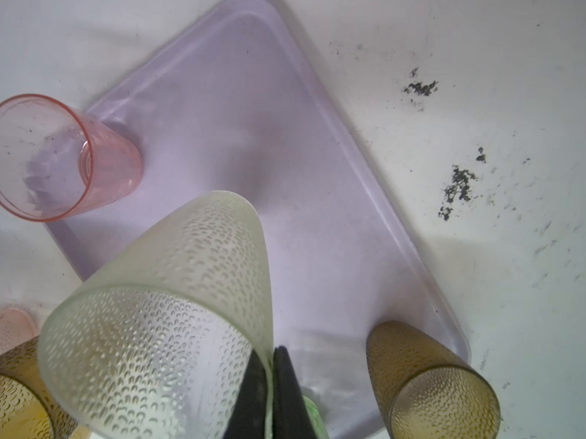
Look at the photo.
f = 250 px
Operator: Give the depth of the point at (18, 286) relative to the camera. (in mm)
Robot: 227
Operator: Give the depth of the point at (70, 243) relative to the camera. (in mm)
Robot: 223
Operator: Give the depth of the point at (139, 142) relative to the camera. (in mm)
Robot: 218
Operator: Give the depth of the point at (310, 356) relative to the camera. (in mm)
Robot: 255
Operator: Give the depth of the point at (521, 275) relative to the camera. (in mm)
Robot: 262
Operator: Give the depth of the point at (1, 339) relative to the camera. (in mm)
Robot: 196
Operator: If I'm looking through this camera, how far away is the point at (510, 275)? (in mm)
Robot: 261
